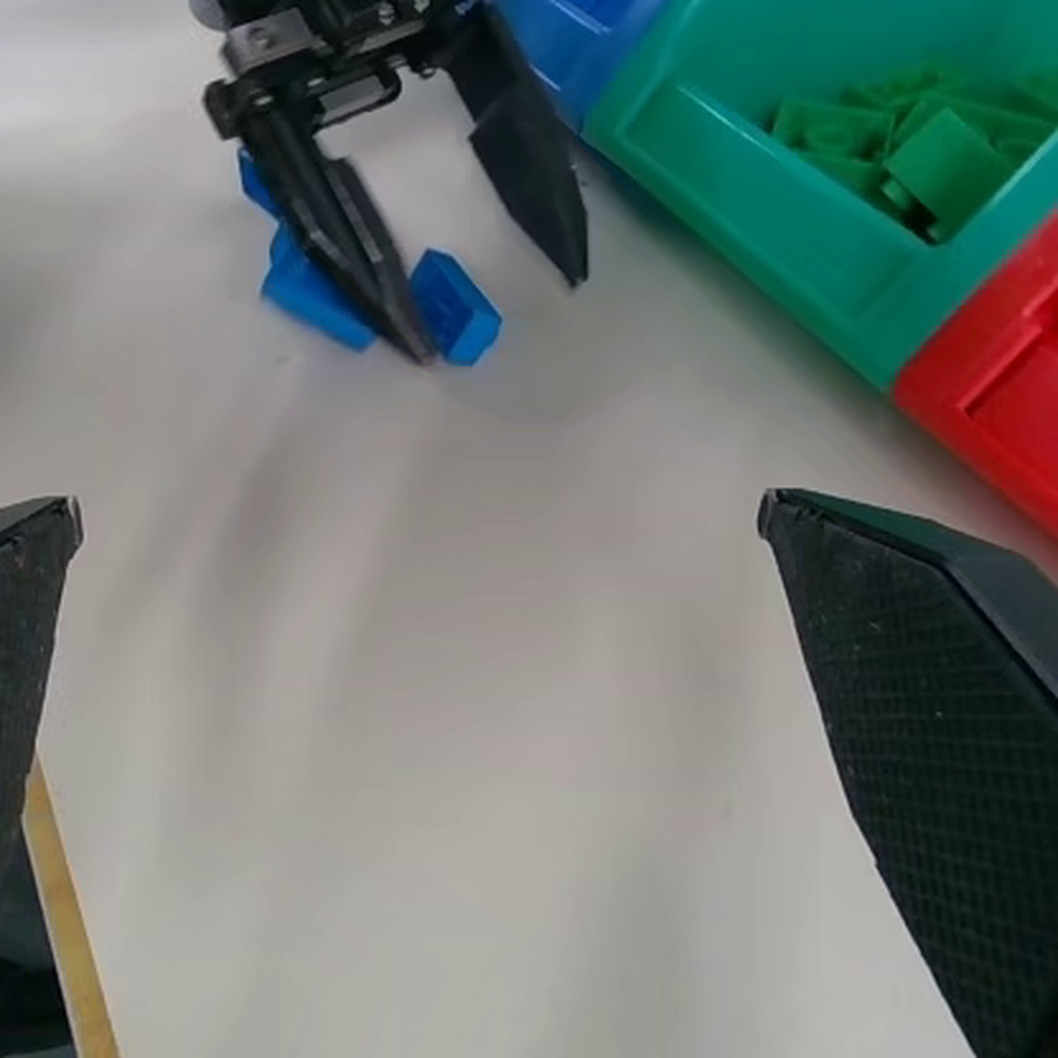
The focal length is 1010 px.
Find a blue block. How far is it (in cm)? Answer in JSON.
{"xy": [461, 321], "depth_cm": 25.0}
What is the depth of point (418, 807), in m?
0.177
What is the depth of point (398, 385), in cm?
25.2
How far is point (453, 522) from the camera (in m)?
0.222
